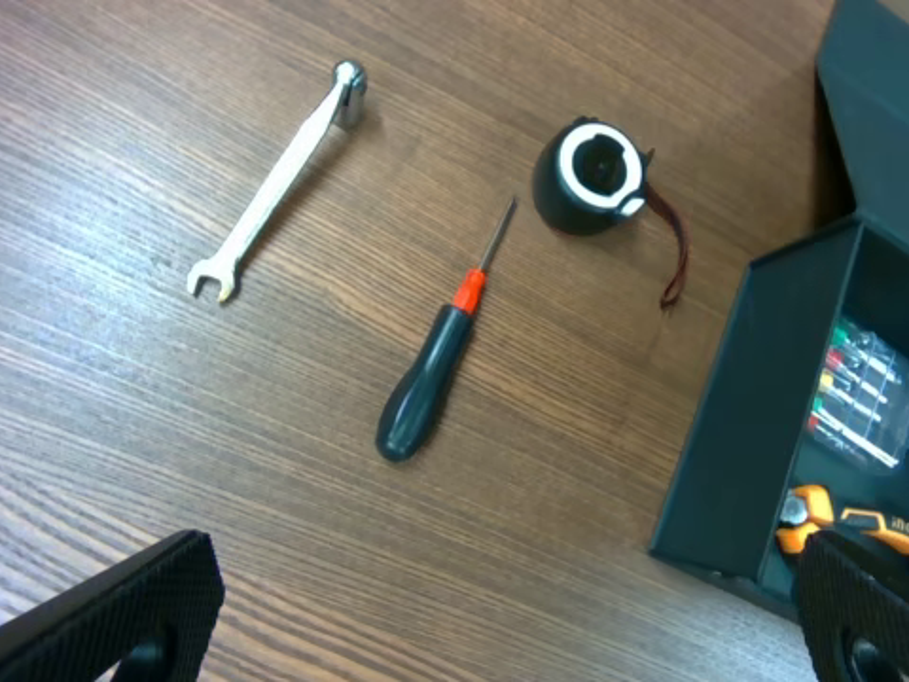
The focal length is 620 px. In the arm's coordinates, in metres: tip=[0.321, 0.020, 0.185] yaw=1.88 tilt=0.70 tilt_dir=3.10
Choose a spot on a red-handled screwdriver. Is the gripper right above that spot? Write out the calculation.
Red-handled screwdriver: at (417, 400)
Going straight down, the gripper lands at: (386, 494)
Gap right in the image: about 0.010 m
Gap up in the image: about 0.042 m
Image right, in the arm's axes = (cos(yaw), sin(yaw)) = (cos(1.88), sin(1.88)) = (-0.304, 0.953)
Image up, in the arm's axes = (-sin(yaw), cos(yaw)) = (-0.953, -0.304)
Move = gap right * image right + gap up * image up = 0.010 * (-0.304, 0.953) + 0.042 * (-0.953, -0.304) = (-0.043, -0.003) m
Goal = tip + move = (0.321, 0.020) + (-0.043, -0.003) = (0.278, 0.017) m
Distance to move = sqrt((-0.043)^2 + (-0.003)^2) = 0.043 m
Lined up (within 0.02 m)? 0.043 >= 0.02, so no
